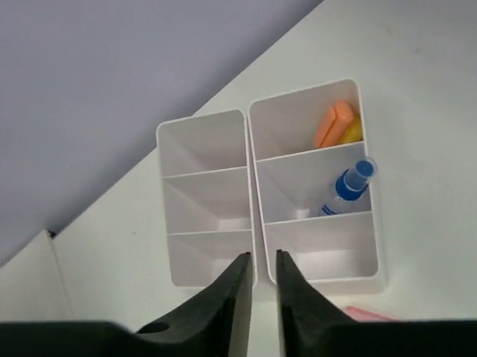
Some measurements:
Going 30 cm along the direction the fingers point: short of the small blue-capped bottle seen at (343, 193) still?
Nope.
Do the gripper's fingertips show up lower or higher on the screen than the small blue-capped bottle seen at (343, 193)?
Lower.
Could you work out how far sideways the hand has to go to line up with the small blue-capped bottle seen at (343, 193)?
Right: 5.8 cm.
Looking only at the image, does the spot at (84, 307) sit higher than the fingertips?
Nope.
